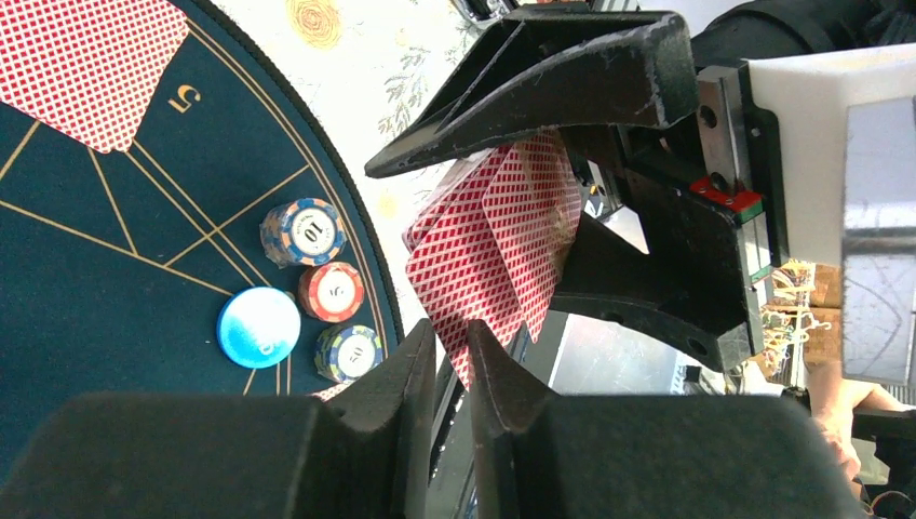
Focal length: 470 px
In the camera image, the red-backed card at (86,49) is absent from which side of the blue SMALL BLIND disc: left or right? Format: JSON Answer: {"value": "right"}
If the picture were mirrored horizontally, on which side of the blue SMALL BLIND disc would the red-backed card at (86,49) show up, left or right? Format: JSON Answer: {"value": "right"}
If y increases upward from the bottom of the image, is the y of the red-backed card at (86,49) minus the y of the blue SMALL BLIND disc negative or positive? Format: JSON Answer: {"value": "positive"}
To crop the blue SMALL BLIND disc out of the photo while keeping the red-backed card at (86,49), which edge should you trim from: top or bottom? Format: JSON Answer: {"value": "bottom"}
